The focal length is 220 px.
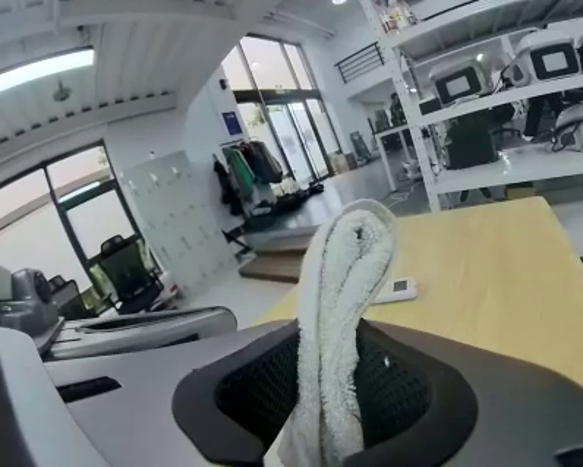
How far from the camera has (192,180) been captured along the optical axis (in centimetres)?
290.4

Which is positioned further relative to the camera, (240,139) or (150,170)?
(240,139)

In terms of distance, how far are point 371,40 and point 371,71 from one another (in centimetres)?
93.0

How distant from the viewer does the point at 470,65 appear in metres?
0.689

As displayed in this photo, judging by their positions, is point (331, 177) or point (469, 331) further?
point (331, 177)

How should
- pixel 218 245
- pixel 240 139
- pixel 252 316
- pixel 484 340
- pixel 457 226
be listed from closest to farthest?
pixel 484 340 → pixel 457 226 → pixel 252 316 → pixel 218 245 → pixel 240 139

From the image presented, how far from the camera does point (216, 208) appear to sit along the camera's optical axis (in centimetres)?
353.3

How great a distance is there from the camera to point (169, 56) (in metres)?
2.059

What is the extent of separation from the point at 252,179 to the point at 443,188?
293.0 centimetres

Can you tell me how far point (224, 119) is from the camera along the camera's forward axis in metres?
3.683

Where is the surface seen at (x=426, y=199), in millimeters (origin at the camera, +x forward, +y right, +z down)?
(1780, 1239, -298)

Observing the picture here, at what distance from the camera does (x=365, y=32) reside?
184.20 inches

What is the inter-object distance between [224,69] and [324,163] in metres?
3.422

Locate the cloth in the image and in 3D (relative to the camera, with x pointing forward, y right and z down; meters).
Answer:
(346, 267), at (0.096, 0.024, 0.015)

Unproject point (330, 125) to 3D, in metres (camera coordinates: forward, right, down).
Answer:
(6.103, 1.107, -3.263)

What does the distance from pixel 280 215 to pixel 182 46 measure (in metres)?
2.874

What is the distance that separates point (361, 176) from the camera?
4.227 m

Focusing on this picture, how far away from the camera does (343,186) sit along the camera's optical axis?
4003mm
